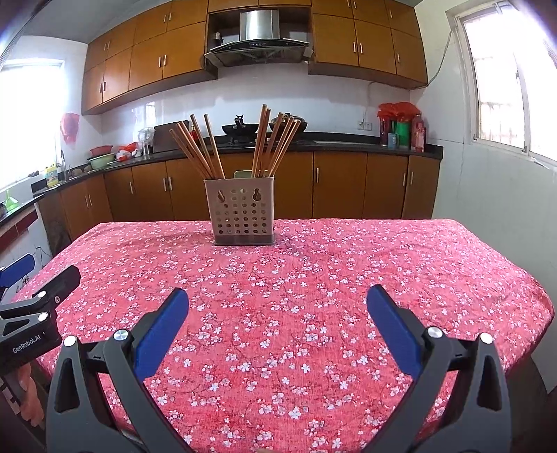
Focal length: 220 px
Q: Is the perforated beige utensil holder at (240, 205) narrow enough for fingers limited to a 0.08 meters opening? Write 1 for yes and 0 for no.
A: 0
Q: Work out the camera-relative left/right, up/down and forward/back move that takes the perforated beige utensil holder at (240, 205) to the spot where the red floral cloth at (279, 359) is. (in m)
A: 0.074 meters right, 0.187 meters down, 0.204 meters back.
Q: Within the camera frame, is the perforated beige utensil holder at (240, 205) situated up or down from the chopstick at (265, 112)?
A: Down.
Q: Toward the chopstick at (265, 112): does the red floral cloth at (279, 359) go closer to the camera or farther from the camera?
A: Farther.
